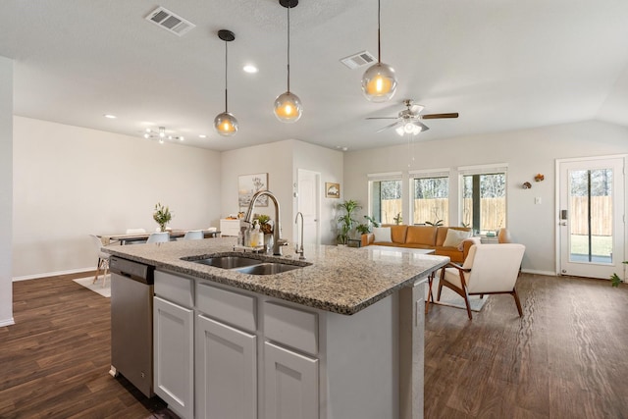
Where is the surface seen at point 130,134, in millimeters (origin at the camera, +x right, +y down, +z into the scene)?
(-3773, -1538, 6148)

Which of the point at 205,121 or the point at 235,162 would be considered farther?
the point at 235,162

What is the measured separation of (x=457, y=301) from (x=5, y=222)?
5.19 meters

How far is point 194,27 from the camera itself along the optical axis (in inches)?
98.4

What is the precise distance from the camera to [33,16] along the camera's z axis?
7.80 feet

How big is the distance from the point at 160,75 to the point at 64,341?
113 inches

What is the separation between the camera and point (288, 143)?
21.4ft

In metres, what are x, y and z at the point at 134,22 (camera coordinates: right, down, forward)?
(-1.47, -1.53, 2.44)

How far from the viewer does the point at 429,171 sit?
6809mm

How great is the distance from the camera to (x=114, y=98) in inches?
162

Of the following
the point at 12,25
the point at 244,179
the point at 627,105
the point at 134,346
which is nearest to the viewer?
the point at 134,346

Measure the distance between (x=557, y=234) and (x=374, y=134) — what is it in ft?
12.6

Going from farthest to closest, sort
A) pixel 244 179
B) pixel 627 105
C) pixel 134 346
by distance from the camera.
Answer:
pixel 244 179 → pixel 627 105 → pixel 134 346

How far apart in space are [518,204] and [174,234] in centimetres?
650

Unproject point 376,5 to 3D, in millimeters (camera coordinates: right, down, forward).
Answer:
(463, -1517, 2217)

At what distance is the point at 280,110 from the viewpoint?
7.25ft

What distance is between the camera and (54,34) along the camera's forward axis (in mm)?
2615

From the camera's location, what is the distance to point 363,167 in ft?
25.5

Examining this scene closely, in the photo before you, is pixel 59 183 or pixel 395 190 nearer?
pixel 59 183

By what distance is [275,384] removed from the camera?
1.16 m

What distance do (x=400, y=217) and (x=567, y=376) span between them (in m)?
5.28

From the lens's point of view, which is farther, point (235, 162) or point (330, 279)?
point (235, 162)

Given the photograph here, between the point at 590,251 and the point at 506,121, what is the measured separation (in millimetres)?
2709
